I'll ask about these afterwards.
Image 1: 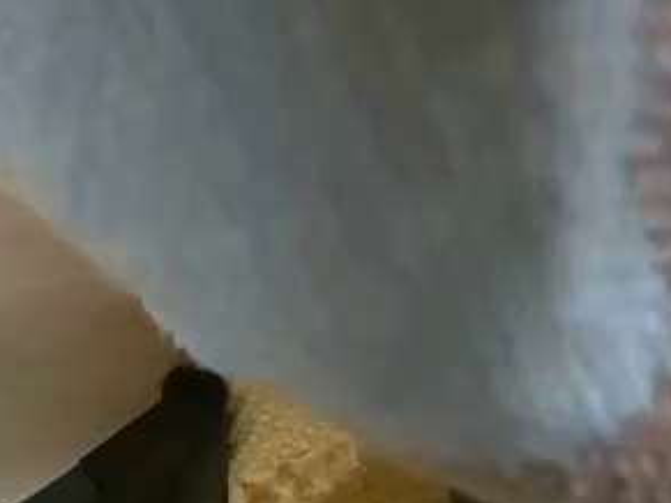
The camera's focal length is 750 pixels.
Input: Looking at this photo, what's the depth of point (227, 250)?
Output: 8.7 cm
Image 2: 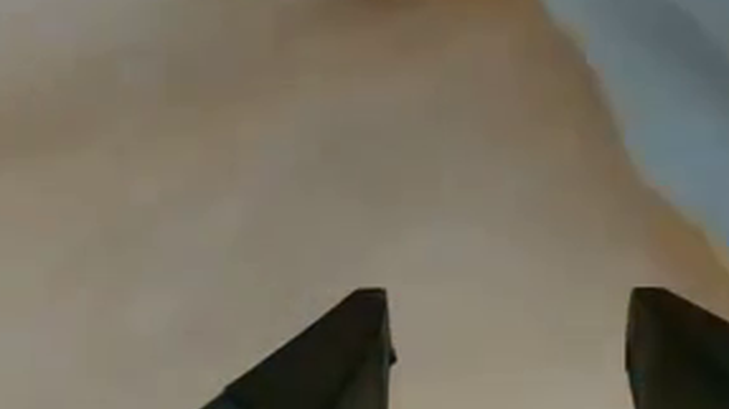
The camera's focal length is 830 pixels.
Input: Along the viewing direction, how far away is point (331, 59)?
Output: 12.9 cm
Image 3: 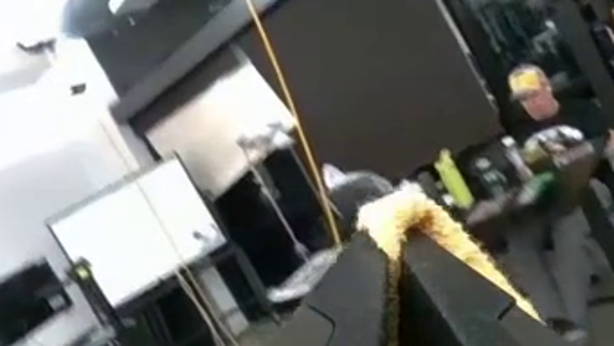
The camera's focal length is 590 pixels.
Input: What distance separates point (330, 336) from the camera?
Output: 6.6 cm
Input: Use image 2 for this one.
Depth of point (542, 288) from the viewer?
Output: 14.4 cm
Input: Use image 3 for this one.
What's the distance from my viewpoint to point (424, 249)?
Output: 9.4 cm
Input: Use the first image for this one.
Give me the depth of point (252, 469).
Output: 10.5 cm
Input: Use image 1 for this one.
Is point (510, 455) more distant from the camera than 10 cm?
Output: No
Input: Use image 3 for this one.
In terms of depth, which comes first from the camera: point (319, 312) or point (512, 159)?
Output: Point (319, 312)
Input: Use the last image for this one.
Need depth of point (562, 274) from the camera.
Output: 306.6 cm
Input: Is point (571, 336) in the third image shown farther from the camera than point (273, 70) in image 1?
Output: Yes
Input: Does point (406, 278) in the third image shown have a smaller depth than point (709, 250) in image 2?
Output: Yes
